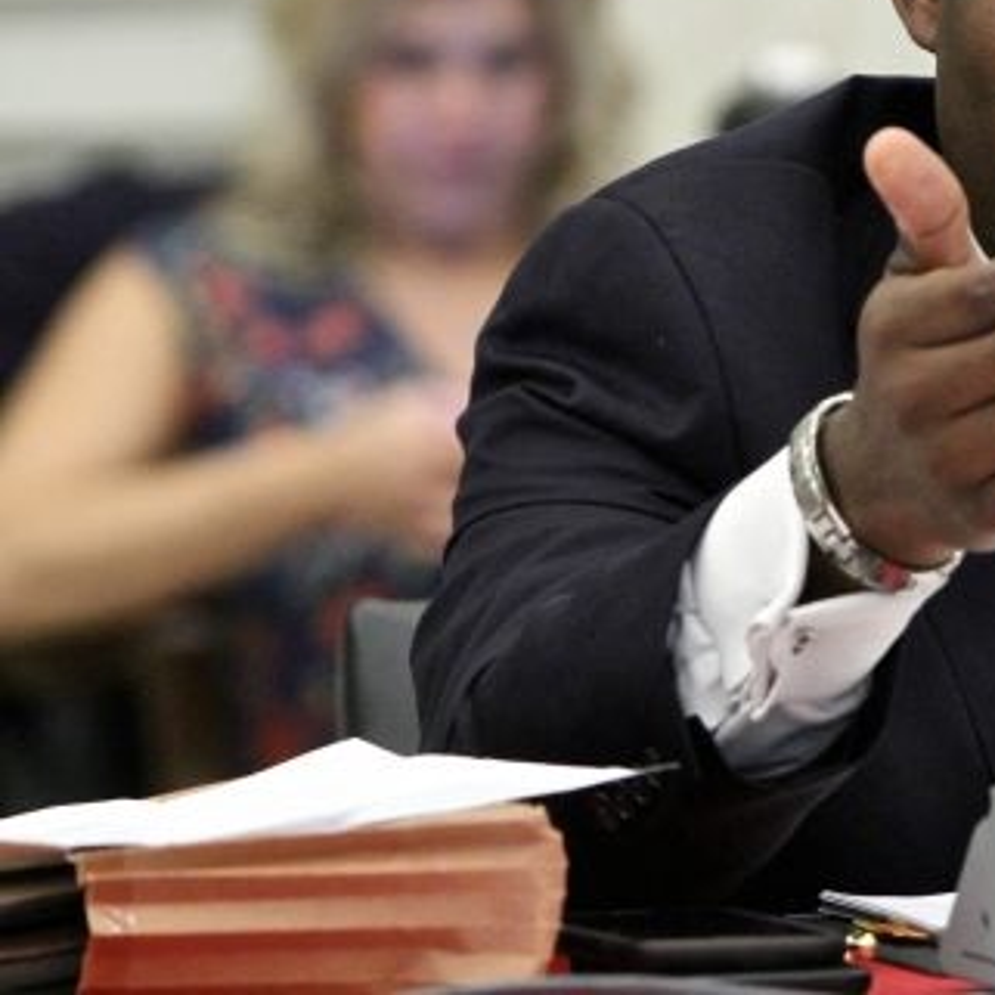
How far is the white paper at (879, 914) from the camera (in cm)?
435.9
